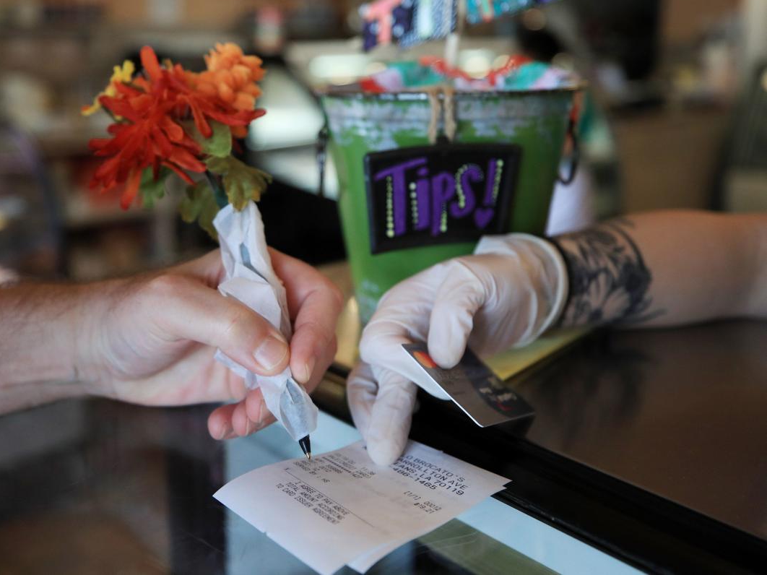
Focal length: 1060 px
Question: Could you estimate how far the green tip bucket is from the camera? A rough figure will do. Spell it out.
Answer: sixty-seven centimetres

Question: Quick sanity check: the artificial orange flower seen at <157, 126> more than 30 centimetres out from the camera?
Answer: yes

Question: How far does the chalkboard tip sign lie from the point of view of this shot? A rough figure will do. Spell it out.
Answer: sixty-nine centimetres

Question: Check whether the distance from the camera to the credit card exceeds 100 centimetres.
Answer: no

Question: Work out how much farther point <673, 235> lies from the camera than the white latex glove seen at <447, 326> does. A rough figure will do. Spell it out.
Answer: twelve centimetres

